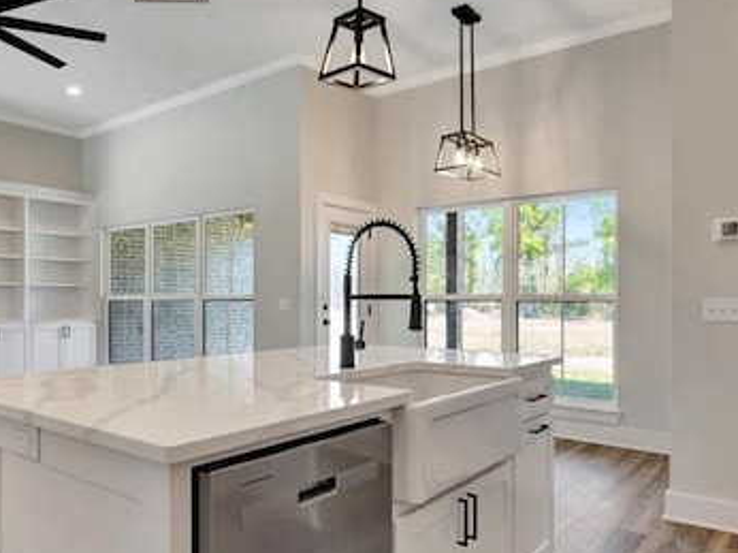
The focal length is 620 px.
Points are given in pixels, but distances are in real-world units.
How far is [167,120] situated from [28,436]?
5.64m

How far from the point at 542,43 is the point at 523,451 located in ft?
12.9

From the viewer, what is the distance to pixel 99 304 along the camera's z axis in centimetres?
707

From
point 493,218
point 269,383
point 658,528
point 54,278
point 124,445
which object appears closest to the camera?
point 124,445

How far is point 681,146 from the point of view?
352 centimetres

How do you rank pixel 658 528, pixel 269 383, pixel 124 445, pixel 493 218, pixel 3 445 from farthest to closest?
pixel 493 218 > pixel 658 528 > pixel 269 383 > pixel 3 445 > pixel 124 445

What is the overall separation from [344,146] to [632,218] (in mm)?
2395

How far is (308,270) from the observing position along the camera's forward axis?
5.30 meters

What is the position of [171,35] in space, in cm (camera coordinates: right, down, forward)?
(-157, -189, 474)

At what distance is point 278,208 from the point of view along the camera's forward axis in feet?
17.6

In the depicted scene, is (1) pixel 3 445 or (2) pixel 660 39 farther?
(2) pixel 660 39

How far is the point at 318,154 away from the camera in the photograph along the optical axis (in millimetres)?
5438

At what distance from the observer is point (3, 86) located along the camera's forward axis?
221 inches

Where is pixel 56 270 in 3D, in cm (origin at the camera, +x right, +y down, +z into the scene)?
(-379, -8, 698)

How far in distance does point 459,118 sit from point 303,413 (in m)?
4.77

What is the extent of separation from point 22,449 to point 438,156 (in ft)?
15.0

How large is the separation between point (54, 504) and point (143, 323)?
19.0 feet

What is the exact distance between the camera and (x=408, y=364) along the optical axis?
2.37 meters

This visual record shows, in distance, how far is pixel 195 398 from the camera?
1410 millimetres

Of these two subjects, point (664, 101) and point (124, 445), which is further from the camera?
point (664, 101)

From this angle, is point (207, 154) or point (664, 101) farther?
point (207, 154)

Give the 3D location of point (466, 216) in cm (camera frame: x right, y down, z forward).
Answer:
(81, -53, 581)

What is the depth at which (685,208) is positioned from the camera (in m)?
3.50
